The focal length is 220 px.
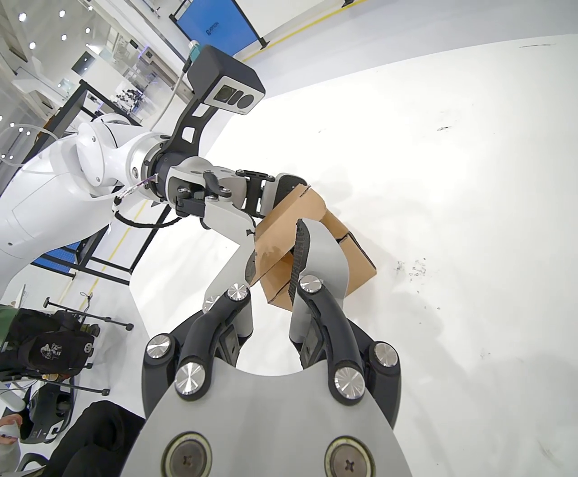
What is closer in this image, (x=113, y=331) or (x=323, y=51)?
(x=113, y=331)

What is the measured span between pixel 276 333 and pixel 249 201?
5.91 inches

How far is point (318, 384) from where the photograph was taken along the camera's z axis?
5.6cm

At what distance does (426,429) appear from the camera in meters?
0.131

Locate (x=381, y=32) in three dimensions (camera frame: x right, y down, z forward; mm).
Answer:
(792, -1518, 1564)

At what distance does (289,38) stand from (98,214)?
3352 millimetres

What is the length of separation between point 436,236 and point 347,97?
0.288 metres

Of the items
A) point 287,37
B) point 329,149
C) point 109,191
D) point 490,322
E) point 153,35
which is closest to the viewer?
point 490,322

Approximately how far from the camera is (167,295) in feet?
1.350

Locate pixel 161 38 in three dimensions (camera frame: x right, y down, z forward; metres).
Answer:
(-1.756, -2.786, 2.991)

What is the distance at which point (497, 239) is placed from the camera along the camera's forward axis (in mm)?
156

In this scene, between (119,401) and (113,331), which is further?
(113,331)

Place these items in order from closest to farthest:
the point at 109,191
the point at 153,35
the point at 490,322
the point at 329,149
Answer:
1. the point at 490,322
2. the point at 109,191
3. the point at 329,149
4. the point at 153,35

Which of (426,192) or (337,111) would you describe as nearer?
(426,192)

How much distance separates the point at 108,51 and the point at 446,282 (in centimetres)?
546.6

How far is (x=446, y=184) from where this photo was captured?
0.653 ft

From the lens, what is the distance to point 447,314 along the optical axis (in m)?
0.156

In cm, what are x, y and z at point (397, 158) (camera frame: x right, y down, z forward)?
(13.7, -8.1, 24.6)

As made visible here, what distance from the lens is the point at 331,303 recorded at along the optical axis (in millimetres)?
78

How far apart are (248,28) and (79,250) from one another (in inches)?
132.26

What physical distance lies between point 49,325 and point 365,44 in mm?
3003

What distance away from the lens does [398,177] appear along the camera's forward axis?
0.769ft

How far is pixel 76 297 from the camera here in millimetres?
2668
